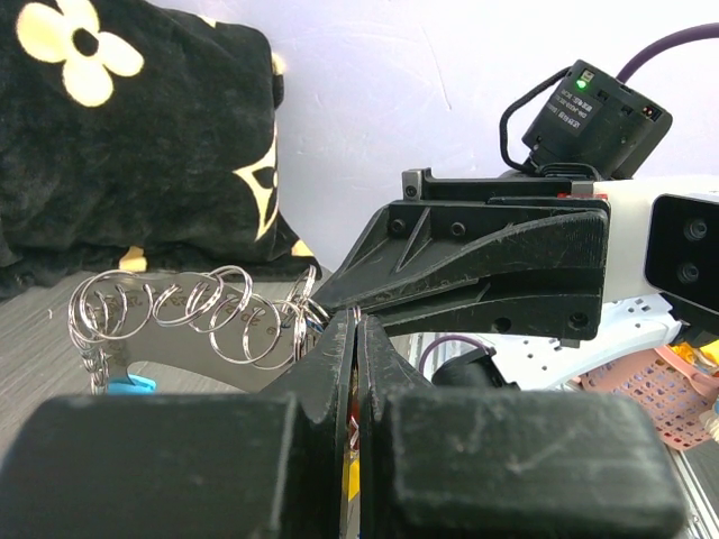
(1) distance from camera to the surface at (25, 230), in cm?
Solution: ~40.8 cm
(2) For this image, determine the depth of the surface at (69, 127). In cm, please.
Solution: ~38.8 cm
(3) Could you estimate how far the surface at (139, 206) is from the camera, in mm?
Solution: ~469 mm
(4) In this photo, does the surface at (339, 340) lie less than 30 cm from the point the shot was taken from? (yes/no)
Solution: Yes
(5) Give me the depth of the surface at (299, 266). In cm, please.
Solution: ~69.1 cm
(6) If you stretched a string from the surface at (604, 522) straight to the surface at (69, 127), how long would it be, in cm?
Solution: ~47.5 cm
